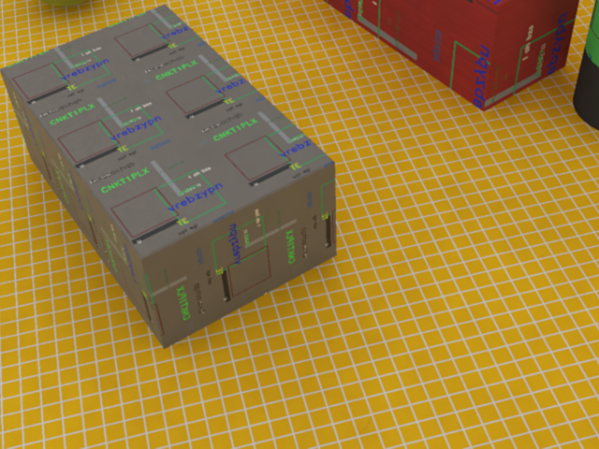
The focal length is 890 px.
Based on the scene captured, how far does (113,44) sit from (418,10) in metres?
0.19

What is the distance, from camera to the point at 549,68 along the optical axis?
553 mm

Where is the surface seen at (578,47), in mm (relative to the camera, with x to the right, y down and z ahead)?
(180, -114, 577)

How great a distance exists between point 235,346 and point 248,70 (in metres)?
0.22

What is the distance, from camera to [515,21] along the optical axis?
50.1cm

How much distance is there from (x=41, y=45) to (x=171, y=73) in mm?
182

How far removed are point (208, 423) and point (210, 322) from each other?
55mm

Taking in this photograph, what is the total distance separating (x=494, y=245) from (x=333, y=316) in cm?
9.5

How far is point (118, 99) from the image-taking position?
0.45 metres

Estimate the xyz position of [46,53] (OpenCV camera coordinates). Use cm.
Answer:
(-13.8, -9.3, 48.3)

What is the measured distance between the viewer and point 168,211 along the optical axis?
396 millimetres

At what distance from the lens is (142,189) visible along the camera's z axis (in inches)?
15.99

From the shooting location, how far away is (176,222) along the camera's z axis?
1.283 ft

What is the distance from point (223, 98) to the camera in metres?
0.45

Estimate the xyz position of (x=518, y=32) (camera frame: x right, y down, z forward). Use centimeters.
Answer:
(12.4, -10.9, 50.8)

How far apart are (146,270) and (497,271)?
0.588ft

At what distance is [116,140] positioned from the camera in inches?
16.95

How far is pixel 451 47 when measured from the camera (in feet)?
1.75
